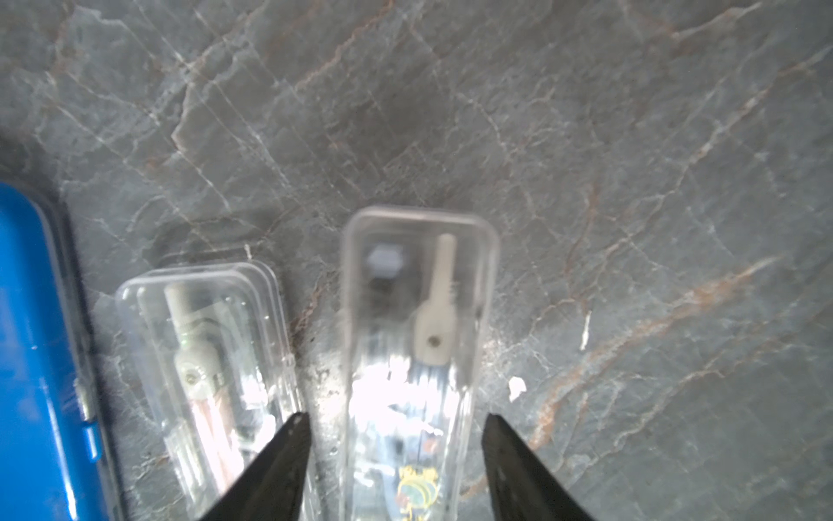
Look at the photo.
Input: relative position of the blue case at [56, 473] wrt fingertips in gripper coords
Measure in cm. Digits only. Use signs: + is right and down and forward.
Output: [-12.2, +2.0, -0.3]
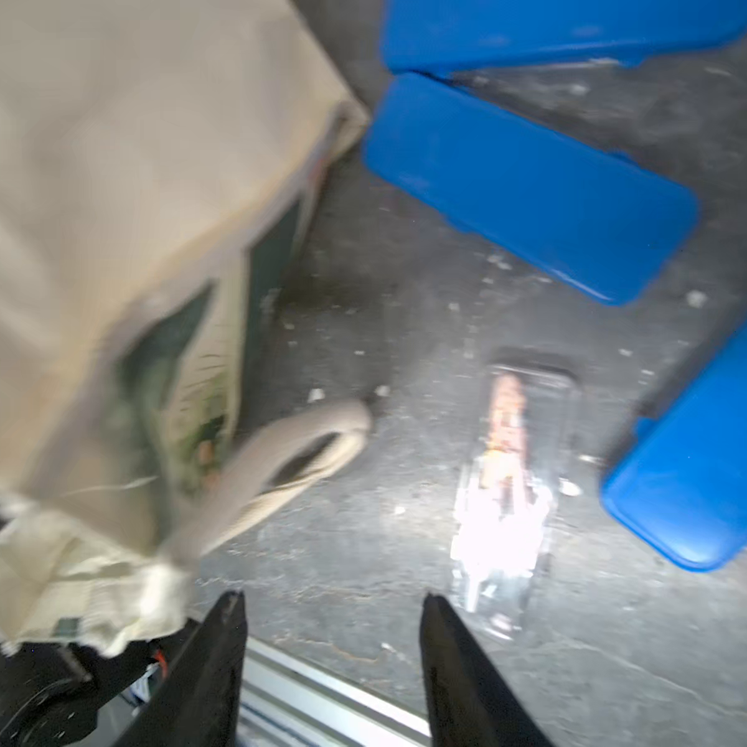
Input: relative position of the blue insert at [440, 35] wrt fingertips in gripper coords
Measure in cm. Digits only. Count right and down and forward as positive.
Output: [+4.8, -13.7, +20.0]
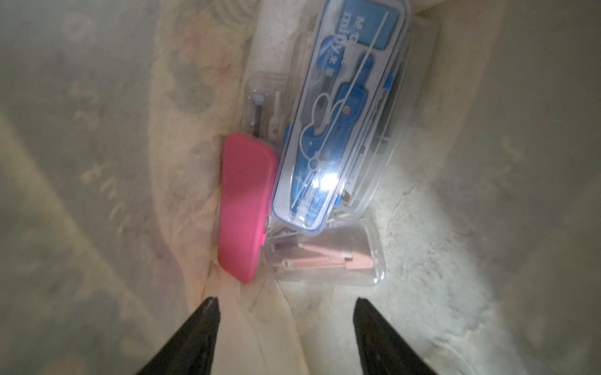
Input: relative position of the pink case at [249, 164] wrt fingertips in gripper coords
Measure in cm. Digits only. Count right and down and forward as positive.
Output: [-3.7, -2.6, +10.1]
